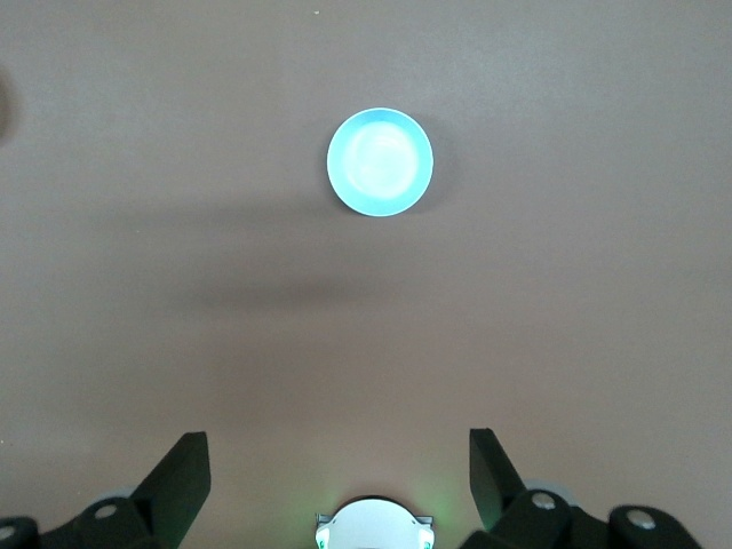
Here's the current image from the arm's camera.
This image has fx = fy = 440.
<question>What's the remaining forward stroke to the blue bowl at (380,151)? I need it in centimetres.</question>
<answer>Looking down the gripper's axis, the fingertips are behind the blue bowl at (380,151) by 38.2 centimetres.</answer>
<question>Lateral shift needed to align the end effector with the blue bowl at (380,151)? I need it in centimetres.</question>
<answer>Lining my fingers up with the blue bowl at (380,151) takes a sideways move of 2.8 centimetres to the right.</answer>
